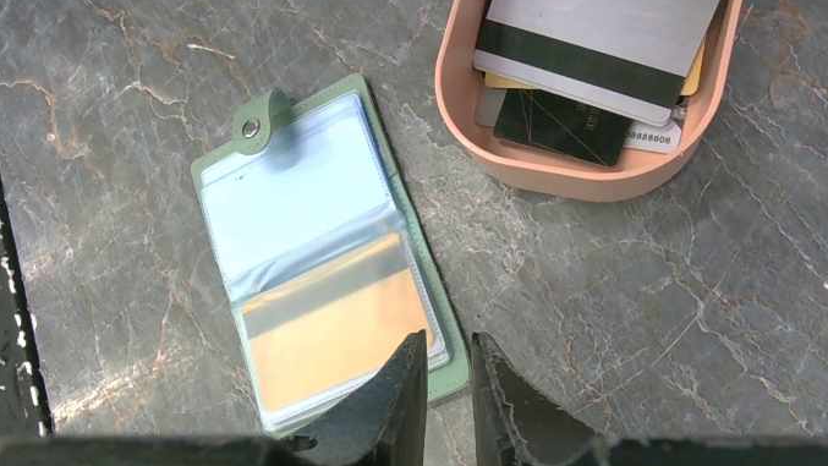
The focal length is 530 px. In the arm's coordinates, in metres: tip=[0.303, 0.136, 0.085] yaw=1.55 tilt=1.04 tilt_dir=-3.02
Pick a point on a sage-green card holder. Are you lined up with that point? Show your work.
Sage-green card holder: pixel (332, 280)
Where the gripper would land if lowered straight down: (494, 346)
Error right in the picture ≈ -0.073 m
Error up in the picture ≈ 0.029 m
Picture right, in the arm's axes = (cos(yaw), sin(yaw)) = (cos(1.55), sin(1.55)) = (0.021, 1.000)
Picture up, in the arm's axes = (-sin(yaw), cos(yaw)) = (-1.000, 0.021)
Move = error right × picture right + error up × picture up = -0.073 × (0.021, 1.000) + 0.029 × (-1.000, 0.021) = (-0.031, -0.072) m
New position = tip + move = (0.303, 0.136) + (-0.031, -0.072) = (0.272, 0.064) m
Distance to move = √((-0.031)² + (-0.072)²) = 0.078 m
Lined up (within 0.02 m)? 0.078 ≥ 0.02, so no
